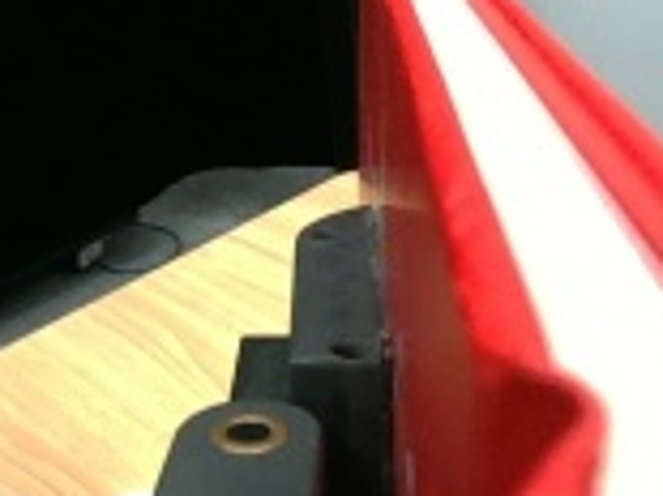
From the camera, how far is pixel [340, 19] (metres)?
Answer:
1.65
which one is more distant pixel [117, 322] or pixel [314, 194]
Answer:
pixel [314, 194]
What's the z-distance of pixel [134, 271] from the camera (metres)?
Answer:
1.85
How far from the camera would you say pixel [254, 164] is (metres)?
Answer:
1.90
Depth to pixel [113, 241], please. I need it in metres.
Answer:
1.97
What distance separates pixel [113, 211] from the camera (metres)?
Answer:
1.74
